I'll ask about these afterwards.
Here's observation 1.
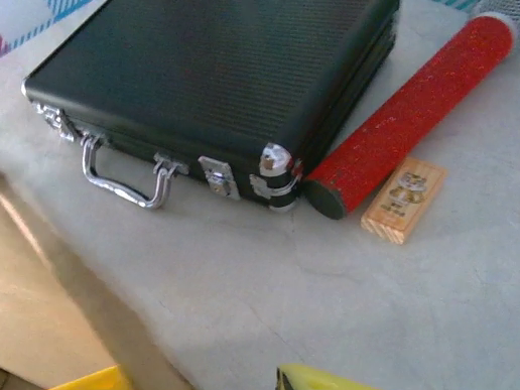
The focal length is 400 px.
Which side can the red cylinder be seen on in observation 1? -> Right.
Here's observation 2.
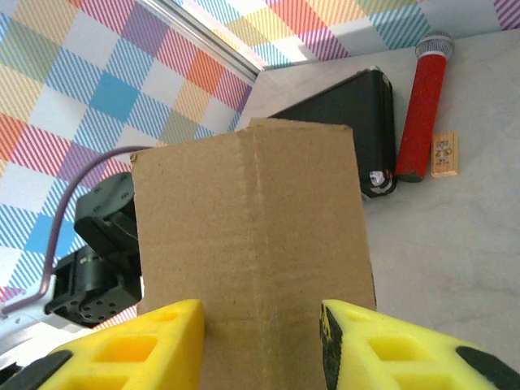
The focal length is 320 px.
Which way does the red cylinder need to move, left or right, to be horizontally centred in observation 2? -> Left.
